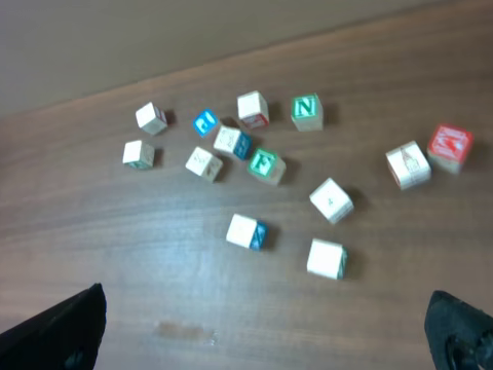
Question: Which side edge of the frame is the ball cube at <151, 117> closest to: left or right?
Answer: left

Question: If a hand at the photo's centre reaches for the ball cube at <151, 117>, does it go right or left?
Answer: left

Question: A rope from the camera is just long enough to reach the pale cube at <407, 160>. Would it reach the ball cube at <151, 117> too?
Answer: no

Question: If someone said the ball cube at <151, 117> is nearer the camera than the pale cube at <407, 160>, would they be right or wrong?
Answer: wrong

